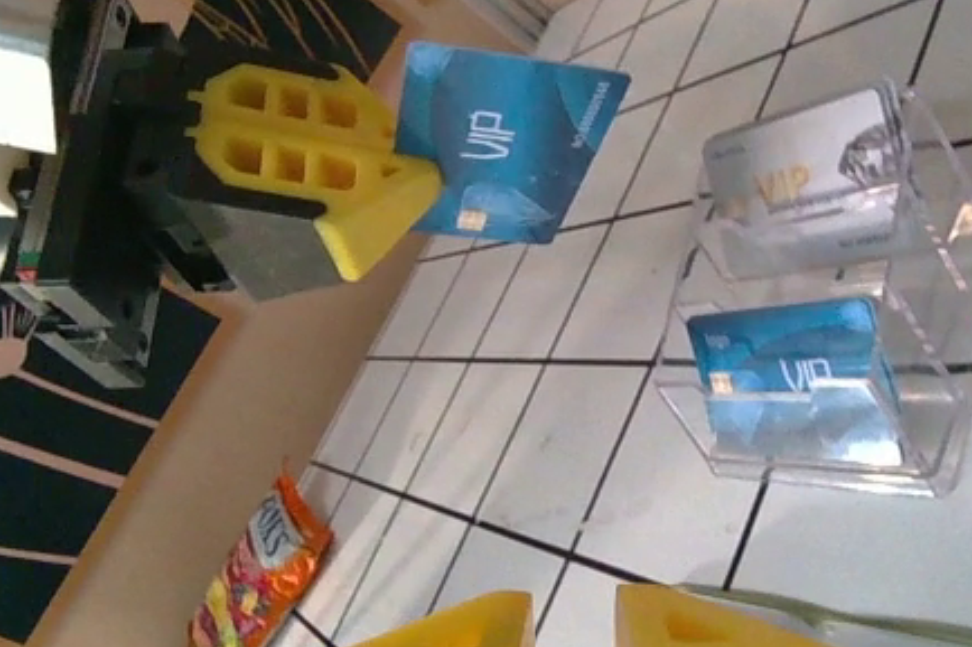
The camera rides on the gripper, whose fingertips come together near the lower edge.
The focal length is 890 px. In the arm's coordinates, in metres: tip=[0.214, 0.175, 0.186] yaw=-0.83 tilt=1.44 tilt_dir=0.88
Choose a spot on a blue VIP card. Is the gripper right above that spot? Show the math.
Blue VIP card: at (511, 128)
Going straight down, the gripper lands: below the picture
Error right in the picture ≈ -0.023 m
Error up in the picture ≈ 0.157 m
Picture right, in the arm's axes = (cos(yaw), sin(yaw)) = (cos(-0.83), sin(-0.83)) = (0.675, -0.738)
Picture up, in the arm's axes = (-sin(yaw), cos(yaw)) = (0.738, 0.675)
Move = error right × picture right + error up × picture up = -0.023 × (0.675, -0.738) + 0.157 × (0.738, 0.675) = (0.100, 0.123) m
Target = tip + move = (0.214, 0.175) + (0.100, 0.123) = (0.314, 0.298) m
Length of the move = √(0.100² + 0.123²) = 0.159 m
Lined up (within 0.02 m)? 0.159 ≥ 0.02, so no
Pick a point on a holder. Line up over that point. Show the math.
Holder: at (908, 247)
Going straight down, the gripper lands: below the picture
Error right in the picture ≈ 0.019 m
Error up in the picture ≈ 0.190 m
Picture right, in the arm's axes = (cos(yaw), sin(yaw)) = (cos(-0.83), sin(-0.83)) = (0.675, -0.738)
Picture up, in the arm's axes = (-sin(yaw), cos(yaw)) = (0.738, 0.675)
Move = error right × picture right + error up × picture up = 0.019 × (0.675, -0.738) + 0.190 × (0.738, 0.675) = (0.153, 0.114) m
Target = tip + move = (0.214, 0.175) + (0.153, 0.114) = (0.367, 0.289) m
Length of the move = √(0.153² + 0.114²) = 0.191 m
Already lined up (within 0.02 m)? 0.191 ≥ 0.02, so no
